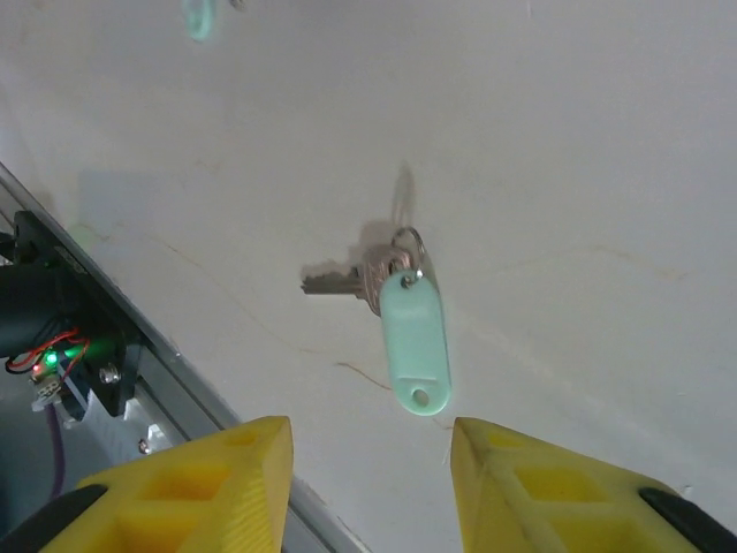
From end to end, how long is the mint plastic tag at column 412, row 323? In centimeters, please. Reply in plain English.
It's about 4.9 cm long.
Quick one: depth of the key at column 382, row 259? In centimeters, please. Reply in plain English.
15.5 cm or so.
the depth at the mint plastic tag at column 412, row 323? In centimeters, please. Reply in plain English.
14.9 cm.
